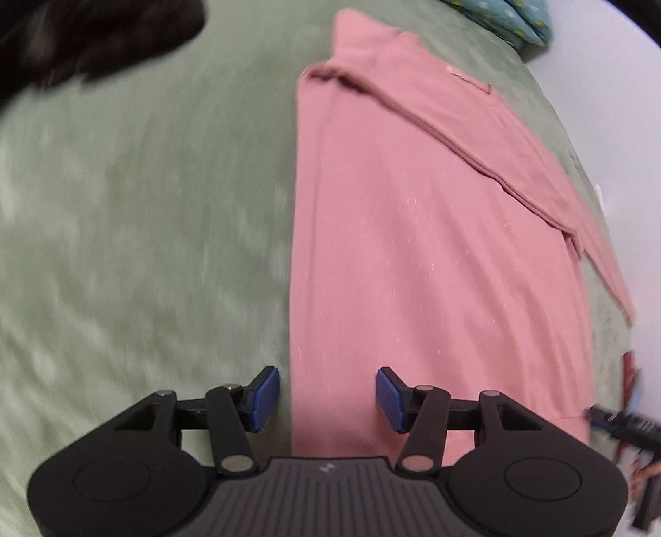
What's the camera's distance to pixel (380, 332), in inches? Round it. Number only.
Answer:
7
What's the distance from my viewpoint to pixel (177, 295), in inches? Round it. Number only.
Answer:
6
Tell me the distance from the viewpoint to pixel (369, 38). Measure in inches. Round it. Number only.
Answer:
11
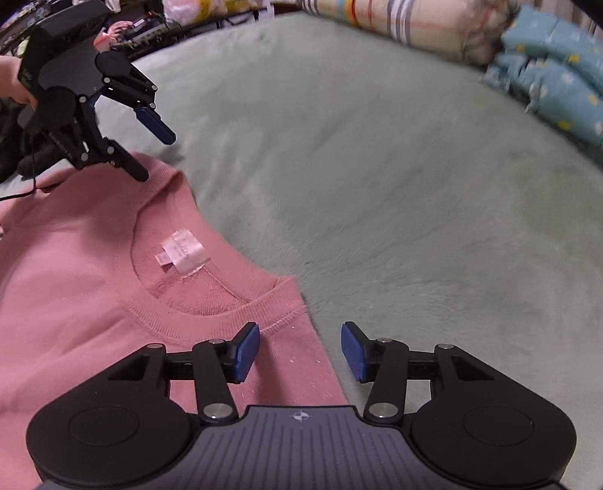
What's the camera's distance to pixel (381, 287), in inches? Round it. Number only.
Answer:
6
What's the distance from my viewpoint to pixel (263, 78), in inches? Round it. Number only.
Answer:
13
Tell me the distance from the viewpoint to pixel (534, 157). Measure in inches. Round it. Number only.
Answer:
10
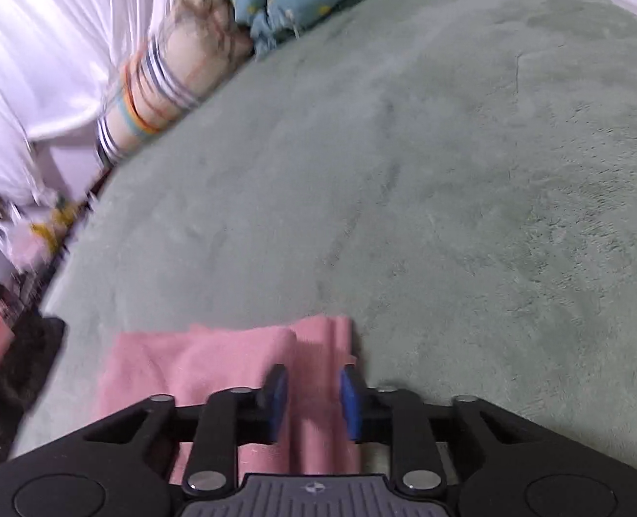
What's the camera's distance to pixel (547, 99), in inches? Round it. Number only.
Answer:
9
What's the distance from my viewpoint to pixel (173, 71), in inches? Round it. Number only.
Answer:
38
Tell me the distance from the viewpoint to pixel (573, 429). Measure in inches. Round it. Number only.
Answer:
5
